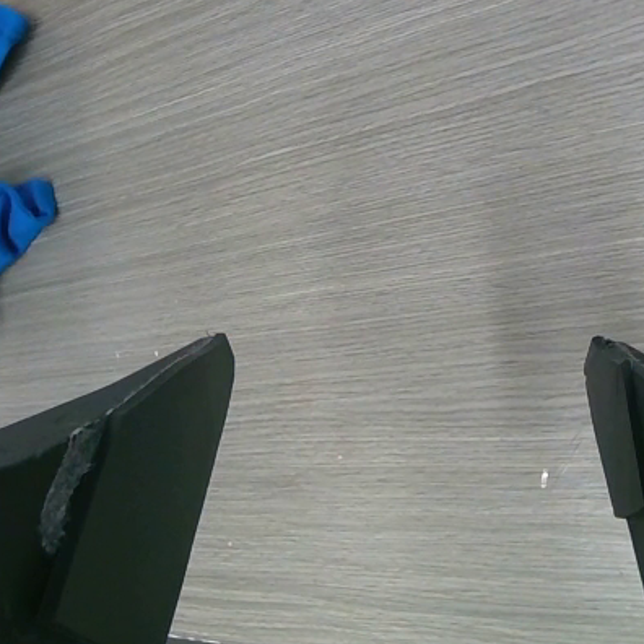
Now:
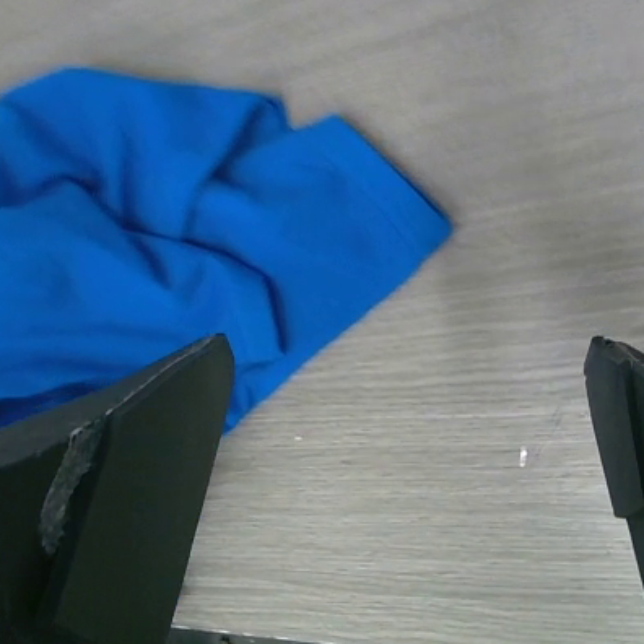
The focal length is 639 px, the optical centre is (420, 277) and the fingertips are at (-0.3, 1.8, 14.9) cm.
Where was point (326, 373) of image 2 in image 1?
[371, 396]
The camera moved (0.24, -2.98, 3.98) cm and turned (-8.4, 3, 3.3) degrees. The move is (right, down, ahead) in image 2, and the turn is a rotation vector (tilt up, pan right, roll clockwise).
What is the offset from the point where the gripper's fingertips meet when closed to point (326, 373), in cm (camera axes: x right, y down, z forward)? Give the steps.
Same point in image 1: (371, 396)
Lens distortion: small
Without the rotation = (371, 396) rotated by (8.4, -3, -3.3) degrees = (342, 305)
Parallax in y = 305 - 373 = -68 px
Pixels from centre = 305 - 277 = 28 px
Depth = (focal length · move down - pixels from centre · move ahead) / parallax = (639 · (-2.98) - 28 · 3.98) / (-68) = (-1904.22 - 111.44) / (-68) = -2015.66 / (-68) = 29.6 cm
Right of the camera = (x - centre x) · depth / focal length = (326 - 420) · 29.6 / 639 = -4.4 cm
Down from the camera = (y - centre y) · depth / focal length = (373 - 277) · 29.6 / 639 = 4.4 cm
Offset = (right, down, depth) - fingertips = (-4.4, 4.4, 29.6) - (-0.3, 1.8, 14.9) = (-4.1, 2.6, 14.7) cm
Between the fingers? no
